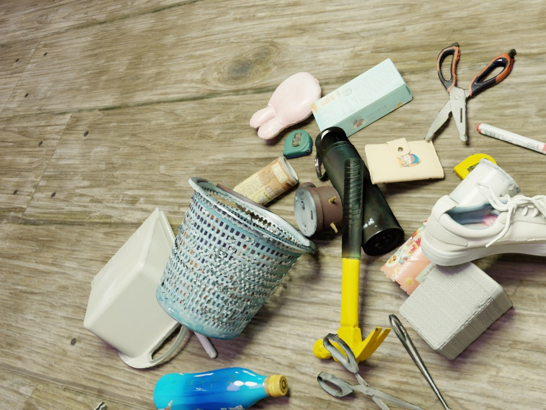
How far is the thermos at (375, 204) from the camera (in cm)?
86.9
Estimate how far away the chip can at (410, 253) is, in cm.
74.4
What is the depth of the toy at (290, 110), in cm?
102.9
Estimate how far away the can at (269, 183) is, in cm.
95.5
